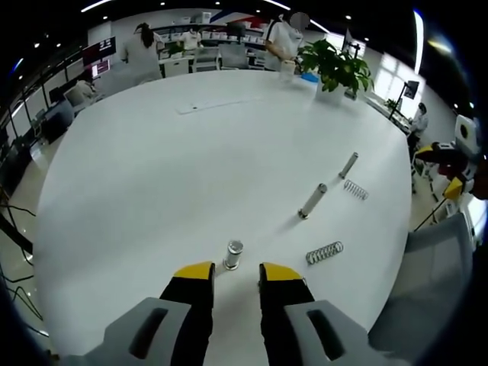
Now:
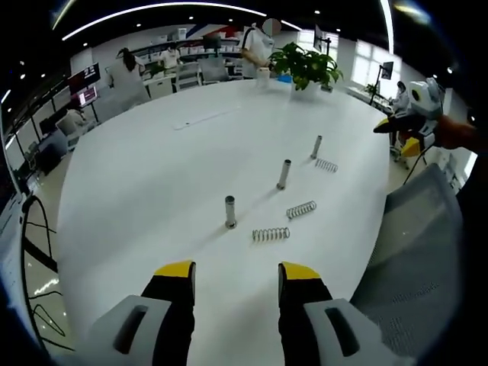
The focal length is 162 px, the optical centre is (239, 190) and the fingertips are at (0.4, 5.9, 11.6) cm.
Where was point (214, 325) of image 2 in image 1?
out of view
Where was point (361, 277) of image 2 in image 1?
[372, 327]
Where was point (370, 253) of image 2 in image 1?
[384, 303]
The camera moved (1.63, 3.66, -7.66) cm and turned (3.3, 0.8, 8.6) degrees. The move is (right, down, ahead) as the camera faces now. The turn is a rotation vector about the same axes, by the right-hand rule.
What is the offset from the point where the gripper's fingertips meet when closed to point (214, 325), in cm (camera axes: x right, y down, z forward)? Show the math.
Same point in image 1: out of view, so can't triangulate
Depth ≈ 13.8 cm
Right of the camera ≈ -3.0 cm
Down from the camera ≈ 15.9 cm
From the fingertips = (right, down, depth) − fingertips = (-3.0, 15.9, 13.8) − (0.4, 5.9, 11.6) = (-3.4, 10.0, 2.2) cm
Would the fingertips close on that exact spot? no
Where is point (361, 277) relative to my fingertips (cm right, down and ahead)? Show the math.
Same point in image 1: (372, 327)
Lens distortion: too large to triangulate
Depth ≈ 16.6 cm
Right of the camera ≈ 18.6 cm
Down from the camera ≈ 13.4 cm
From the fingertips = (right, down, depth) − fingertips = (18.6, 13.4, 16.6) − (0.4, 5.9, 11.6) = (18.2, 7.5, 5.0) cm
Would the fingertips close on that exact spot? no
